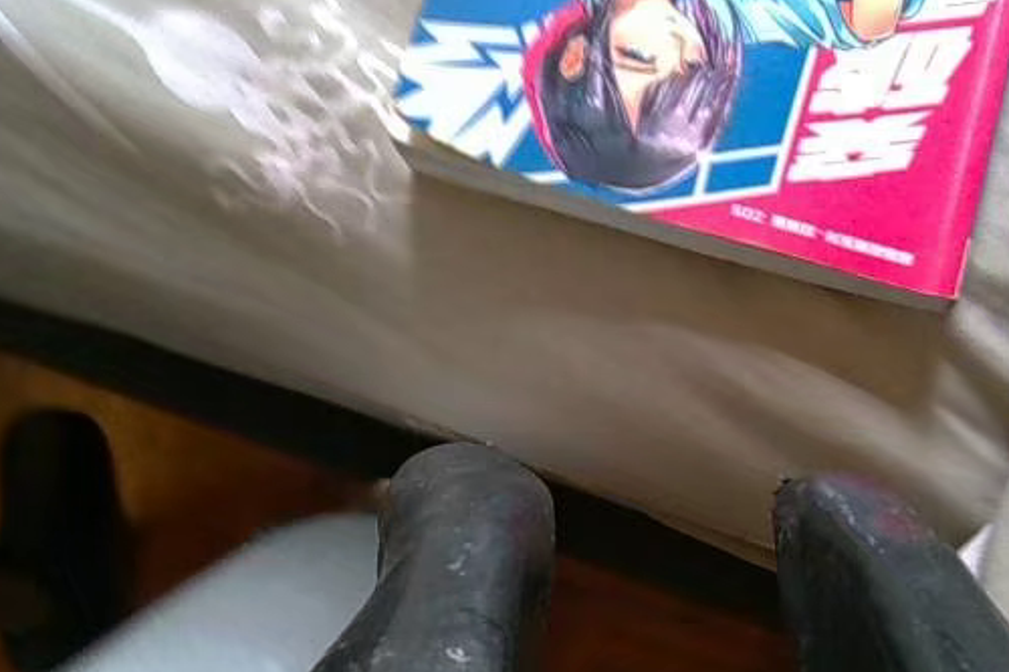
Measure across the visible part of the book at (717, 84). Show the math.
Real size ~ 15.5 cm
Endpoints: (419, 16), (989, 146)
Apparent size = sqrt((989 - 419)**2 + (146 - 16)**2) = 585 px
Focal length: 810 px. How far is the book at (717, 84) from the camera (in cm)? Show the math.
Depth = focal length * real size / apparent size = 810 * 15.5 / 585 = 21.5 cm
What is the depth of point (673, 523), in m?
0.279
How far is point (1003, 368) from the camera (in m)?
0.221
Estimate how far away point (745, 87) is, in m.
0.212
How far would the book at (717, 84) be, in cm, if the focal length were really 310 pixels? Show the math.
Depth = focal length * real size / apparent size = 310 * 15.5 / 585 = 8.2 cm
